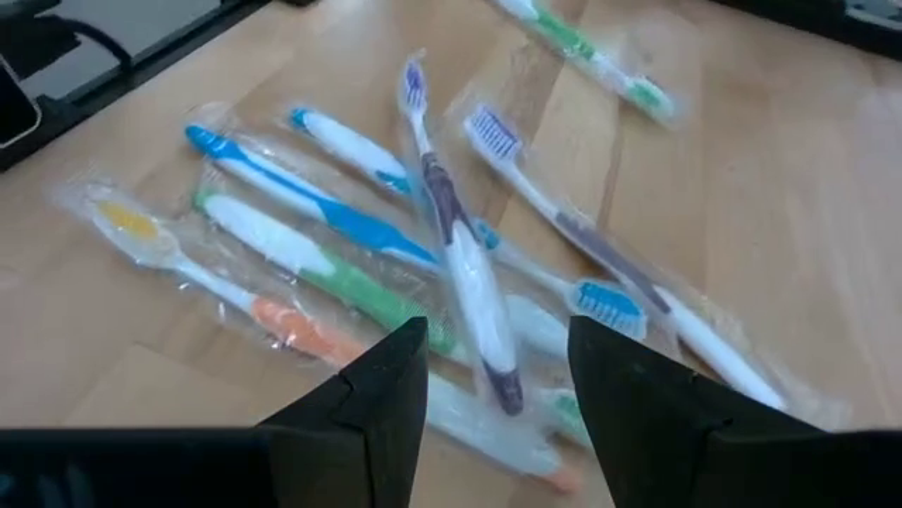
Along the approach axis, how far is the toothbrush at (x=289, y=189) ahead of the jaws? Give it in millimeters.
85 millimeters forward.

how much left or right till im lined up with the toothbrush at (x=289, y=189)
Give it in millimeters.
About 77 millimeters to the left.

